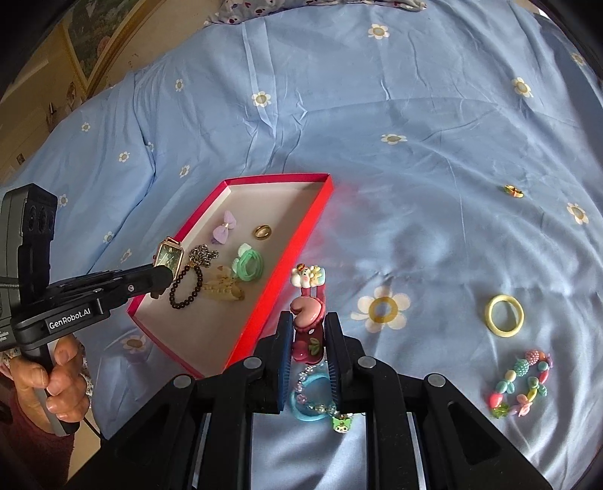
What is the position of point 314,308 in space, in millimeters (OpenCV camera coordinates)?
(4, 25, 115)

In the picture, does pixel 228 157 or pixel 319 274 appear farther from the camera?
pixel 228 157

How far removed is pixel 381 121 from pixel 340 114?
9.2 cm

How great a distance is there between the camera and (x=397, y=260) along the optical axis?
214 mm

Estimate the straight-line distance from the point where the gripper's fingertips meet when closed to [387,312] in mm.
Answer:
88

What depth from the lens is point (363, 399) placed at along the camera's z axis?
0.062 m

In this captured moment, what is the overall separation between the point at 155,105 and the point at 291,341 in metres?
0.909

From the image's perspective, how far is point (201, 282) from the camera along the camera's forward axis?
282 mm

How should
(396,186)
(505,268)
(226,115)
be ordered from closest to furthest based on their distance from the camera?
(505,268), (396,186), (226,115)

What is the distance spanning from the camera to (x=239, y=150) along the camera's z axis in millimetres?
519

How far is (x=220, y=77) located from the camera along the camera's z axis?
17.31 inches

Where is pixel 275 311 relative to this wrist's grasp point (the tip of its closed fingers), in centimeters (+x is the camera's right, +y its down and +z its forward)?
(-3.1, 1.4, 8.7)

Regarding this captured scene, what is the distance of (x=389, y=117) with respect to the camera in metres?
0.369

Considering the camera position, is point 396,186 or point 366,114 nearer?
point 396,186

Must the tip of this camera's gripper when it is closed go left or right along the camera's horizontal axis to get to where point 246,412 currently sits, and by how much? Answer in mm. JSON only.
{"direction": "left", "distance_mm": 18}

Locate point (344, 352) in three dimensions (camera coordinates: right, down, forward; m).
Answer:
(0.014, 0.035, 0.082)

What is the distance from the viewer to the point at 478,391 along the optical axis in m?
0.111

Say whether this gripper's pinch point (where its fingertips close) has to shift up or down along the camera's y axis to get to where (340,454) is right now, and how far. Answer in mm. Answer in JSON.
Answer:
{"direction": "down", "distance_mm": 94}

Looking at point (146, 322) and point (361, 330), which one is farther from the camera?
point (146, 322)

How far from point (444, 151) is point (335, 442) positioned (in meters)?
0.390

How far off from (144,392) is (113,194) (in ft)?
2.437

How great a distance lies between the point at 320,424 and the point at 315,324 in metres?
0.087

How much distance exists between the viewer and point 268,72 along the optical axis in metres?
0.423

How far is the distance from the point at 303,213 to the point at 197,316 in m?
0.188

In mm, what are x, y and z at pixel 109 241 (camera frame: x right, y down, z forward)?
(-654, -58, 561)

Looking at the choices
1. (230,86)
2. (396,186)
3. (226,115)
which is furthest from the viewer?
(226,115)

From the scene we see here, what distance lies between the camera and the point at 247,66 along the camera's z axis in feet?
1.371
